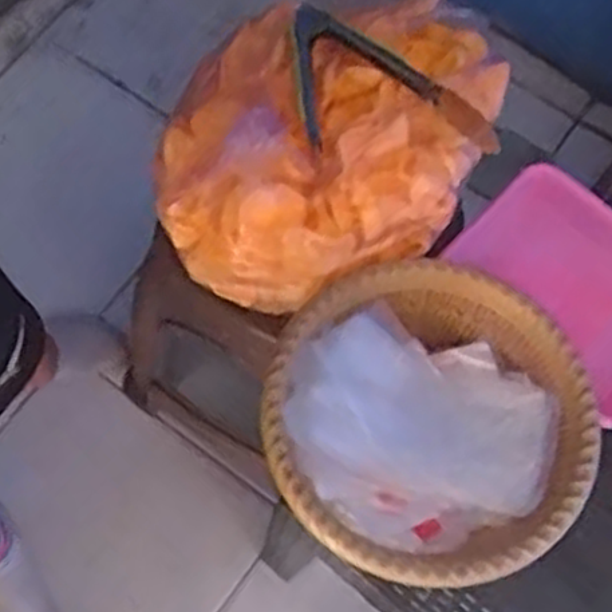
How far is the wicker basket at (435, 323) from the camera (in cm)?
83.6
